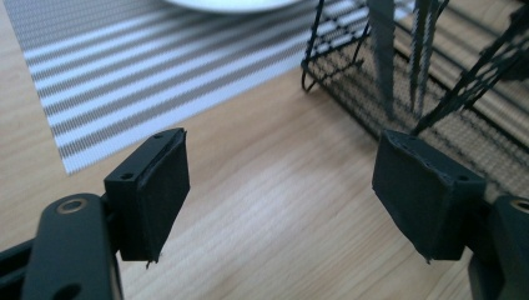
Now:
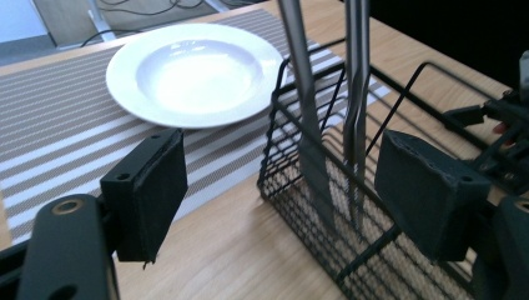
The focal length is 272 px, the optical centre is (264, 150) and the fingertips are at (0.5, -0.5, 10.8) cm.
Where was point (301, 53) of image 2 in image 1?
out of view
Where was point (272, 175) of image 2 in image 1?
[317, 64]
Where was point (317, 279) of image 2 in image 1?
[366, 165]
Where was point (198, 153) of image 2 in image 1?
[232, 47]
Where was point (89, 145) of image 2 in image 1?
[114, 38]
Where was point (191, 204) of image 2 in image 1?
[224, 94]
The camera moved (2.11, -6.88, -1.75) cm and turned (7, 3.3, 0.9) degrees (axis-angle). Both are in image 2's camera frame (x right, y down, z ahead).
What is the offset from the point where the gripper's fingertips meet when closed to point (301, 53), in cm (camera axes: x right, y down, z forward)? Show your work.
Match in image 1: out of view, so can't triangulate
Estimated depth: about 15.1 cm
Right of the camera = (x - centre x) * depth / focal length = (301 - 264) * 15.1 / 272 = 2.1 cm
Down from the camera = (y - centre y) * depth / focal length = (53 - 150) * 15.1 / 272 = -5.4 cm
Offset = (right, down, depth) - fingertips = (2.1, -5.4, 15.1) - (0.5, -0.5, 10.8) = (1.6, -4.9, 4.3) cm
Between the fingers? no
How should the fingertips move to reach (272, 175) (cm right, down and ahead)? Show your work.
Match in image 1: (317, 64)
Lens distortion: small
Corrected for the turn = (317, 64) rotated by (-7, -3.3, -0.9) degrees = (298, 99)
Shift in y = 99 - 175 = -76 px
Pixels from centre = 99 - 150 = -51 px
Depth = (focal length * move down - pixels from centre * move ahead) / shift = (272 * (-6.88) - (-51) * (-1.75)) / (-76) = (-1871.36 - 89.25) / (-76) = -1960.61 / (-76) = 25.8 cm
Right of the camera = (x - centre x) * depth / focal length = (272 - 264) * 25.8 / 272 = 0.8 cm
Down from the camera = (y - centre y) * depth / focal length = (175 - 150) * 25.8 / 272 = 2.4 cm
Offset = (right, down, depth) - fingertips = (0.8, 2.4, 25.8) - (0.5, -0.5, 10.8) = (0.3, 2.9, 15.0) cm
Between the fingers? no
